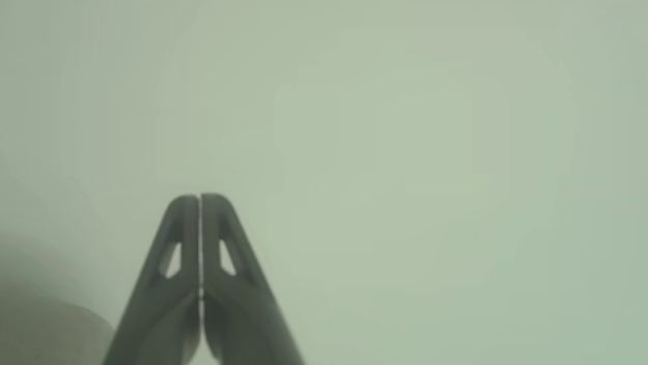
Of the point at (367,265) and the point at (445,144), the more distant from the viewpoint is the point at (367,265).
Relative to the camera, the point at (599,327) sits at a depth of 38.9 in.
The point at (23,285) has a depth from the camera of 31.5 in.
